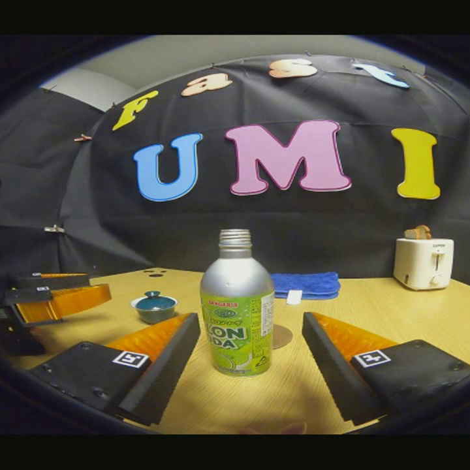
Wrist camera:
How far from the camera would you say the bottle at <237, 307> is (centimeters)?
17.9 centimeters
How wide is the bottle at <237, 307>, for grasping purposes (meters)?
0.073 meters
